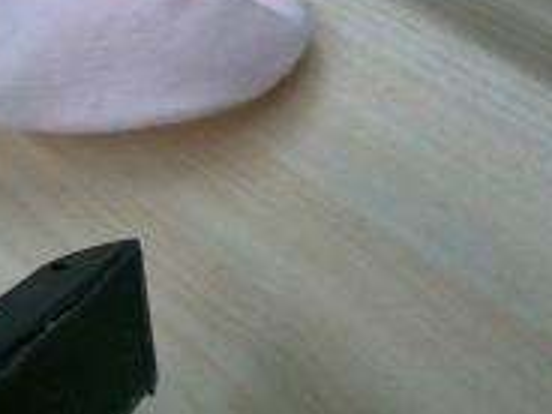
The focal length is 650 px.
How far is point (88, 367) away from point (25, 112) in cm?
6.7

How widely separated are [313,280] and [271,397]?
0.021 m

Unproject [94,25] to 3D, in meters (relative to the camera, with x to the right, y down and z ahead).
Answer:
(-0.031, -0.032, 0.125)

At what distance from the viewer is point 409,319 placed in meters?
0.107

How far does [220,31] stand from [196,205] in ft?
0.106

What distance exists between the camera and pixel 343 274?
114 mm

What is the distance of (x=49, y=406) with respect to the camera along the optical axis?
0.071 metres

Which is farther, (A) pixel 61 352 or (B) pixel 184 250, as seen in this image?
(B) pixel 184 250

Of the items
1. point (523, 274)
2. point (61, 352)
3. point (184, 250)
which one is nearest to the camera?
point (61, 352)

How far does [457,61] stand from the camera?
121 millimetres

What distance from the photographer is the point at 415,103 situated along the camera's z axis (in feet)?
0.397

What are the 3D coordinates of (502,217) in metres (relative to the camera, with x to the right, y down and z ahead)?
(0.039, 0.002, 0.108)

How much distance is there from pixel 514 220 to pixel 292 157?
43mm

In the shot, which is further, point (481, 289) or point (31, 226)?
point (31, 226)

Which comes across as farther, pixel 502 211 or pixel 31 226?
pixel 31 226

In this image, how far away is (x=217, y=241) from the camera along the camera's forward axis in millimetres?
123

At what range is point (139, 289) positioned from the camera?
0.090 m

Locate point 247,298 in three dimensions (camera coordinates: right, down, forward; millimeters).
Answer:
(-4, 16, 118)

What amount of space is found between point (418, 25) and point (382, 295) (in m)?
0.054

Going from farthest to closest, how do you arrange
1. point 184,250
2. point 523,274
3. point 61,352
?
point 184,250 → point 523,274 → point 61,352

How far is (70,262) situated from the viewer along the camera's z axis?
0.086m

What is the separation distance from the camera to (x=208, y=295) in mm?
120

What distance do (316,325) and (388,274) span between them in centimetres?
1.5
